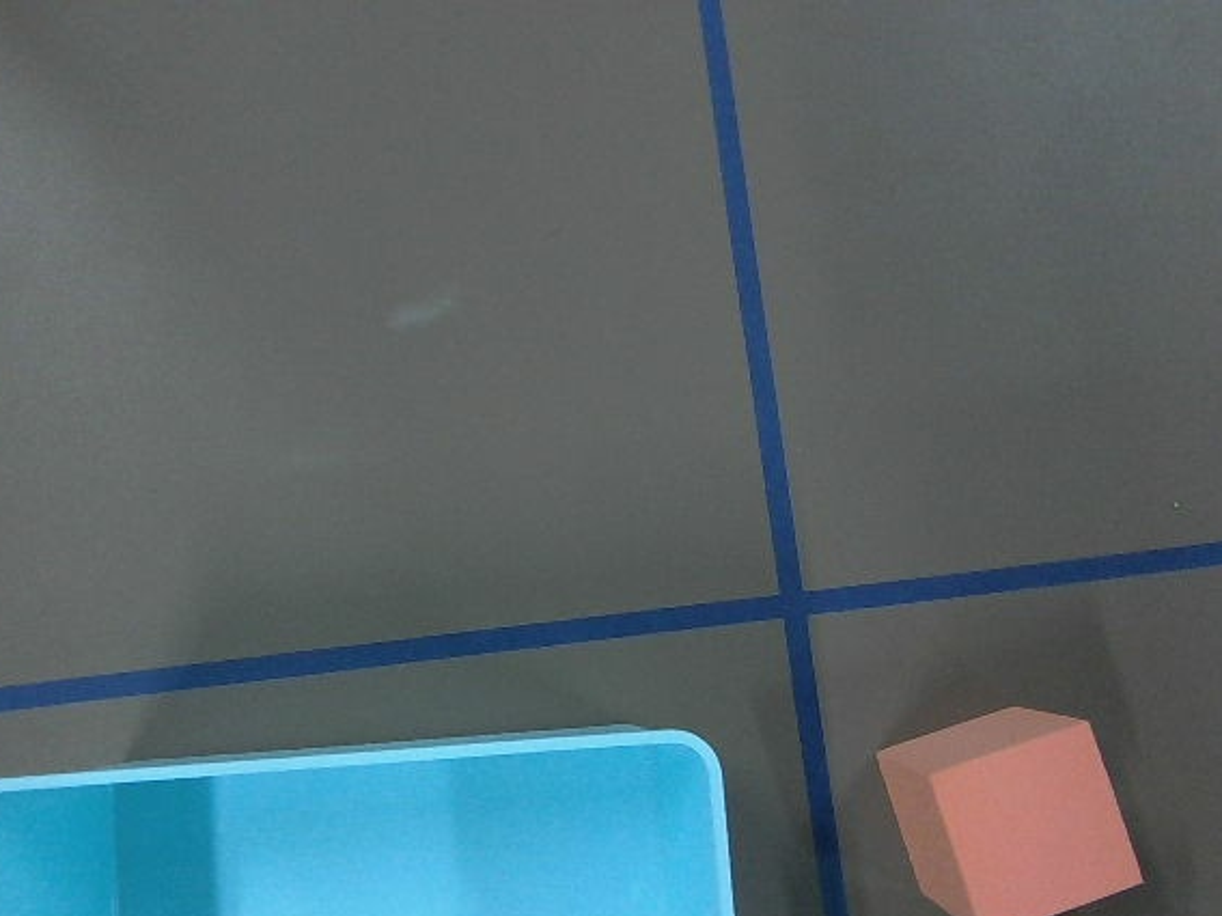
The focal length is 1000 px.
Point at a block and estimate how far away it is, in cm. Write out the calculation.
Pixel: (1011, 824)
Edge pixels: (907, 852), (1110, 785)
Span in the image = sqrt((1110 - 907)^2 + (852 - 785)^2) = 214 px
True span ≈ 8.1 cm
Distance = focal length * true span / span in the image = 1000 * 8.1 / 214 = 37.9 cm
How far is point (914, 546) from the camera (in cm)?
42.3
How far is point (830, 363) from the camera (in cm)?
42.9
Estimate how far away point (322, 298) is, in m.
0.426
